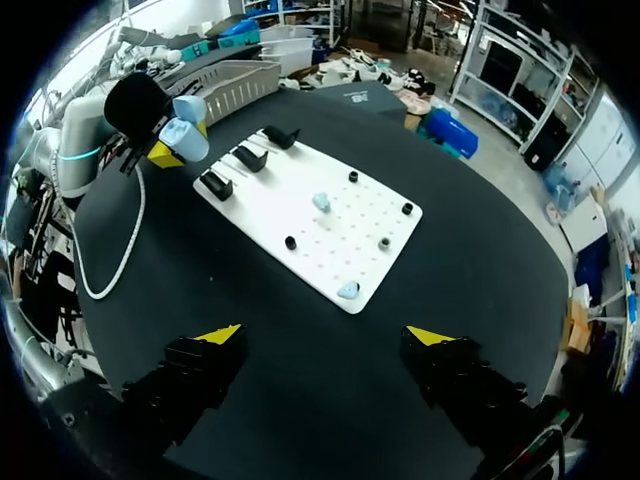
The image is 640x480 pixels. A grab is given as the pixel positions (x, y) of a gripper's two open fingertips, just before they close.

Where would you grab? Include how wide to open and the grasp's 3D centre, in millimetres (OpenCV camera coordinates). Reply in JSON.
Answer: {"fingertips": [[303, 200], [339, 224]], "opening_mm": 52, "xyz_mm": [-4, -44, 235]}

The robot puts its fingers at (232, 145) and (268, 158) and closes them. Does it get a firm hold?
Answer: No

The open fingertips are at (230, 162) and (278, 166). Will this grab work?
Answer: Yes

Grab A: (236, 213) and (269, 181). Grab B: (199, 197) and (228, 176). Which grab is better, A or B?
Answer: B

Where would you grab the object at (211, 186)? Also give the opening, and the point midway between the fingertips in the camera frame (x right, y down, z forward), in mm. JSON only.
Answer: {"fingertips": [[203, 199], [234, 182]], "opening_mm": 49, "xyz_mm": [-144, -82, 253]}

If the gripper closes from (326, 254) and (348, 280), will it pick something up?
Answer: No

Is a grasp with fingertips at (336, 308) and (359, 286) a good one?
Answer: Yes

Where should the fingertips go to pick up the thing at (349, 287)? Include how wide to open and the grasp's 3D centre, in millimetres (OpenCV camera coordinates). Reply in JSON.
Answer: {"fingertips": [[335, 282], [357, 310]], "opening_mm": 35, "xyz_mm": [21, 43, 197]}

